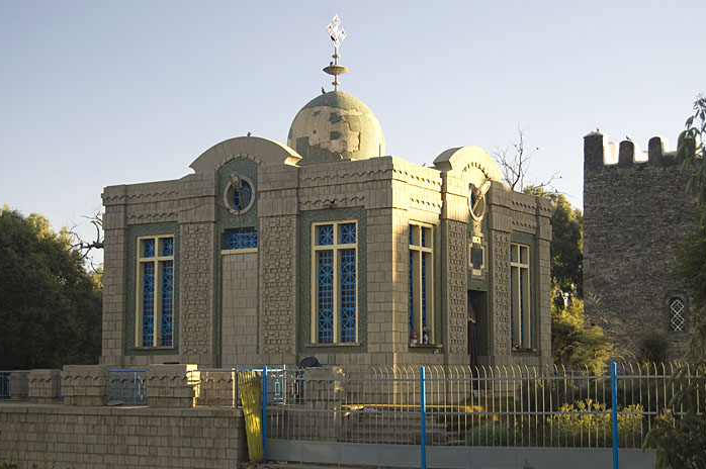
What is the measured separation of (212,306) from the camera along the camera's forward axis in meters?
23.5

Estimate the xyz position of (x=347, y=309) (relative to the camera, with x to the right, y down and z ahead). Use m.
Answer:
(-0.12, 1.59, 22.05)

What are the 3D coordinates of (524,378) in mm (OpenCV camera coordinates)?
(2601, 2186, 15787)

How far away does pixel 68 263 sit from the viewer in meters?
34.1

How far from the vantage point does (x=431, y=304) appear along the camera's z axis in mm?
22625

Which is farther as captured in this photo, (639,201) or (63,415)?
(639,201)

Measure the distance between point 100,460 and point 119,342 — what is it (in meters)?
6.11

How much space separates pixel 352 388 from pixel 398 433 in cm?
341

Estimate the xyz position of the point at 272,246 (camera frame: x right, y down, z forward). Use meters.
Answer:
(-1.77, 0.26, 22.94)

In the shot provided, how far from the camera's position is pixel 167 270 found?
2476 cm

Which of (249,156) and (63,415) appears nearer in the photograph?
(63,415)

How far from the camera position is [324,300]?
22330 mm

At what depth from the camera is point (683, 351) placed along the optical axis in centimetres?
3488

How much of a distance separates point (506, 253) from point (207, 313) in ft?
24.2

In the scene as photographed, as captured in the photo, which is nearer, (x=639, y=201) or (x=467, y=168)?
(x=467, y=168)

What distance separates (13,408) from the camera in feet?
66.0

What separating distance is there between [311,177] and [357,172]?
119cm

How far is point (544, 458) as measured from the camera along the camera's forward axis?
51.2 feet

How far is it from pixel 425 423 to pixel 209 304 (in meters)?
8.20

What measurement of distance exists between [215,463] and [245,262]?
6.70 meters

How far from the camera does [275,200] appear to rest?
23009 mm

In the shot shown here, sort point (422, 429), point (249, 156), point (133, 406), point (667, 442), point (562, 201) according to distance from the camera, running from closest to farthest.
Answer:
point (667, 442) → point (422, 429) → point (133, 406) → point (249, 156) → point (562, 201)

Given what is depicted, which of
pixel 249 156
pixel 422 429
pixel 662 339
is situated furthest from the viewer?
pixel 662 339
